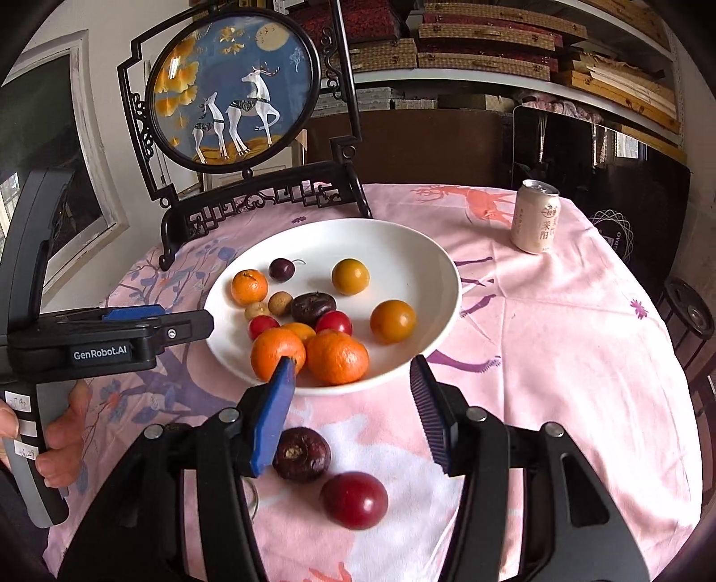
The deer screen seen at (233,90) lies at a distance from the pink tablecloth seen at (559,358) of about 55 cm.
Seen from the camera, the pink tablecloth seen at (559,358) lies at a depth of 19 cm.
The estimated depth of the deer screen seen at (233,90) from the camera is 32 cm.
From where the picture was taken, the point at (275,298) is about 26 cm away.
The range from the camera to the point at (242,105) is 34 cm.
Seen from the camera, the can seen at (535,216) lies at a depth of 28 cm.
